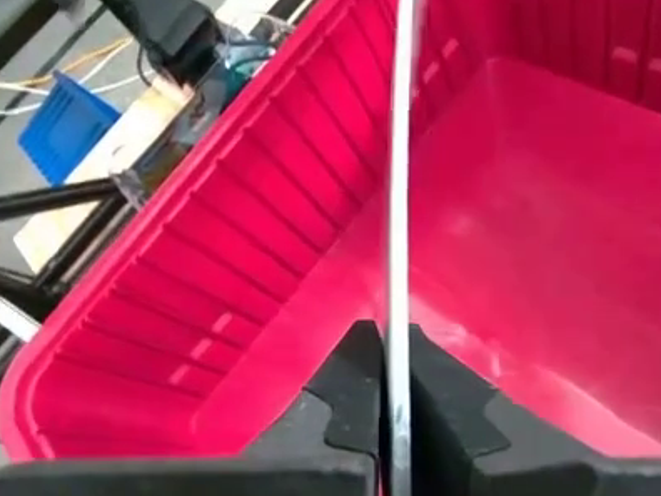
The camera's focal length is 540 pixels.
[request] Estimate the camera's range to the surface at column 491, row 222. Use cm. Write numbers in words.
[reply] Fifty-one centimetres
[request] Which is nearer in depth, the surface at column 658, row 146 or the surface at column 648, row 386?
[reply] The surface at column 648, row 386
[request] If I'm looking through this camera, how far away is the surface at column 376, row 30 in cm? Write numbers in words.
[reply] Forty-six centimetres
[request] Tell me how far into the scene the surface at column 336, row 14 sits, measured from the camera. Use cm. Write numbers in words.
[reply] Forty-three centimetres
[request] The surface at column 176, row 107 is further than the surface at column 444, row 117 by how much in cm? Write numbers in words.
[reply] Seventeen centimetres
